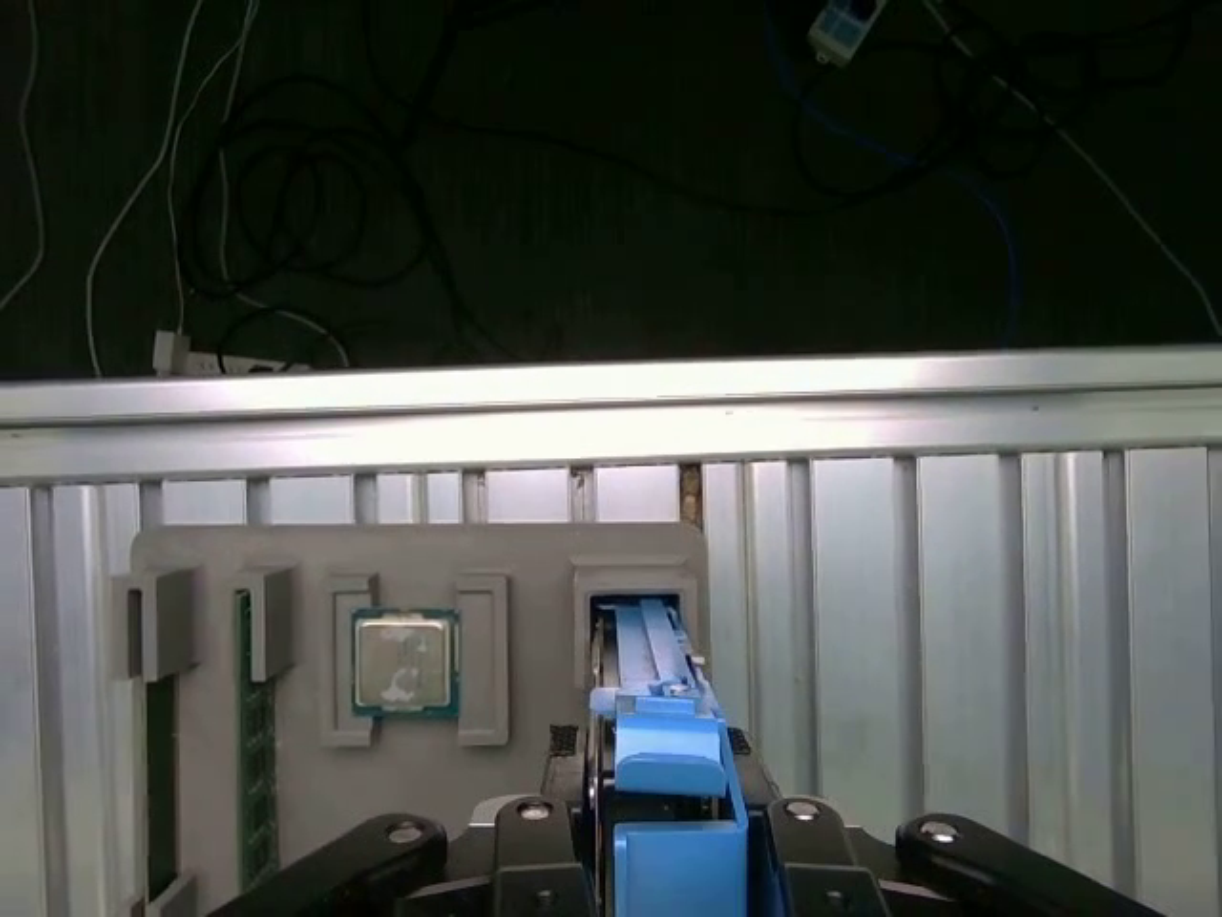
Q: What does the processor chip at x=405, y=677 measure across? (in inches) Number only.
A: 1.3
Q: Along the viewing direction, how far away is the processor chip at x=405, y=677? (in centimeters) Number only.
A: 25.8
